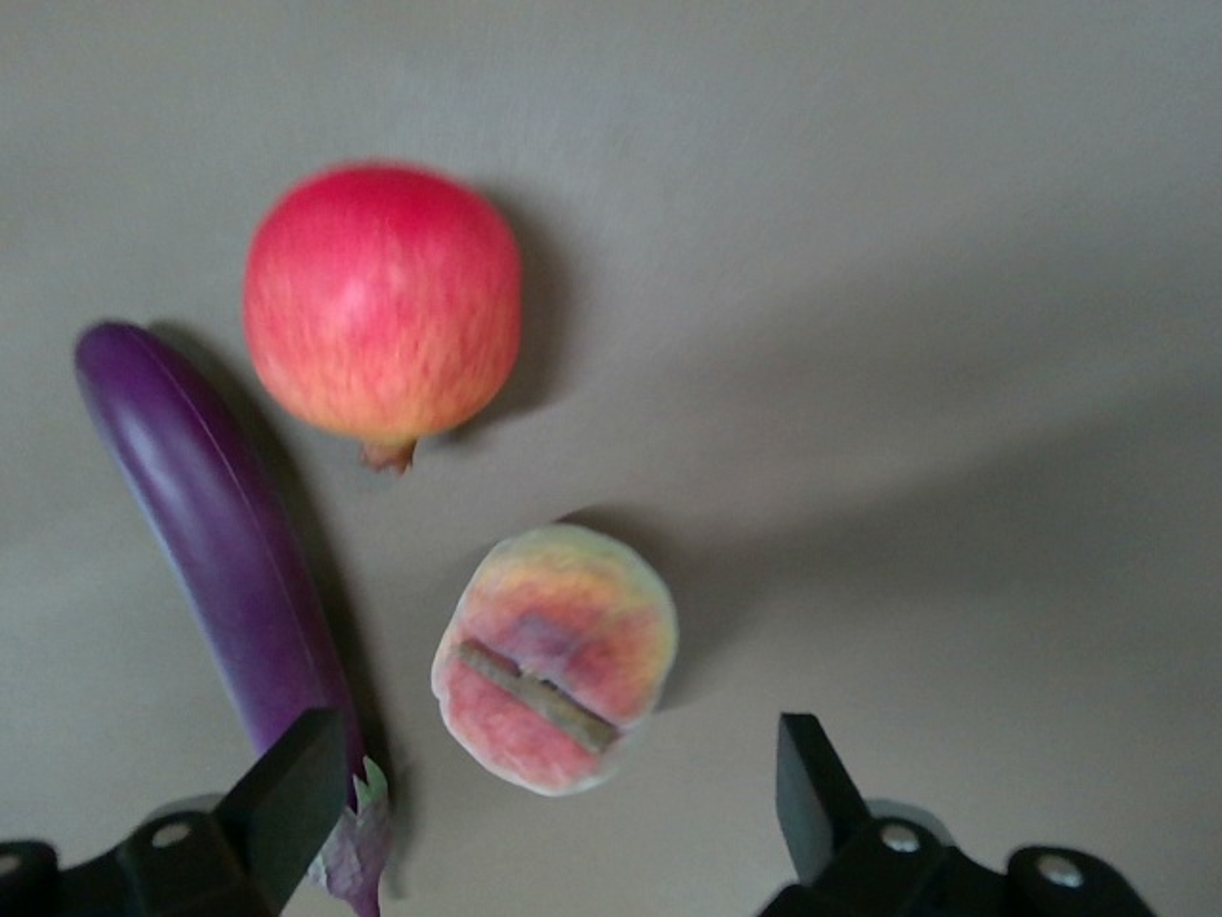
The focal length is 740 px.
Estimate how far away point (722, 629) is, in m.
0.257
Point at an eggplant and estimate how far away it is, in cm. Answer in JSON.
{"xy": [222, 537], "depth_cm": 23.7}
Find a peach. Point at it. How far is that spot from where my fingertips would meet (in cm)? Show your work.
Where the fingertips would meet: at (567, 730), depth ≈ 16.4 cm
Peach: at (554, 660), depth ≈ 20.5 cm
Forward = object depth − fingertip depth = 20.5 − 16.4 = 4.1 cm
Right of the fingertips ≈ -0.6 cm
Down from the fingertips ≈ -0.5 cm
Straight-line distance = √(forward² + right² + down²) = √(4.1² + (-0.6)² + (-0.5)²) = 4.2 cm
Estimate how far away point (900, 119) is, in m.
0.213
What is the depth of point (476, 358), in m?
0.197
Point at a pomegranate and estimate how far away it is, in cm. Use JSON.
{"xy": [382, 308], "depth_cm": 17.8}
